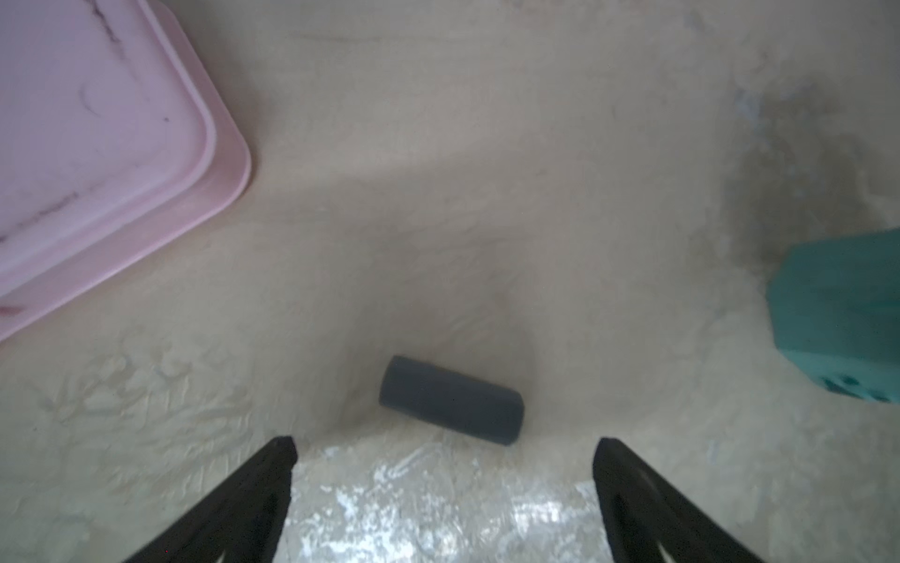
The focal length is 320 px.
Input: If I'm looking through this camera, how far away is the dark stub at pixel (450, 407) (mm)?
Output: That's 119 mm.
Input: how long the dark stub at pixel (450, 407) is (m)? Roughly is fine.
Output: I'd say 0.06 m.
